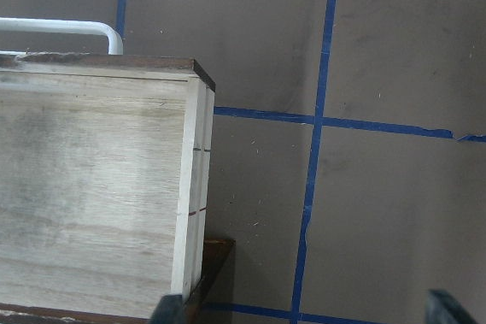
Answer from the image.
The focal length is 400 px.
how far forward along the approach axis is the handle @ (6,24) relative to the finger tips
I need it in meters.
0.188 meters.
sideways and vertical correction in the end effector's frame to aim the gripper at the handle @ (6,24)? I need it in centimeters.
Left 23.9 centimeters, up 15.3 centimeters.
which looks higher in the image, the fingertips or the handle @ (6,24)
The handle @ (6,24).
